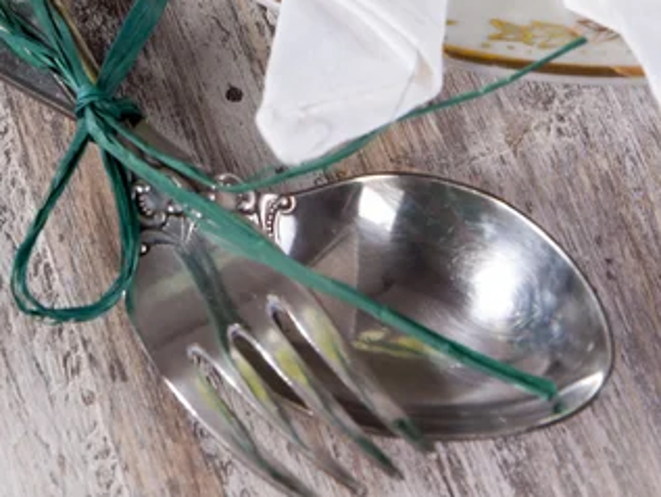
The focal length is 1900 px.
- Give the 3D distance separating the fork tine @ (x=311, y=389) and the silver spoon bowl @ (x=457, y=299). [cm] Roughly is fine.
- Approx. 4 centimetres
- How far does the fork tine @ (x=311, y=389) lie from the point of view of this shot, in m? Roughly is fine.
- Approx. 0.38 metres
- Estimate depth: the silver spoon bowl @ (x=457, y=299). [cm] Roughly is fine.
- Approx. 39 centimetres
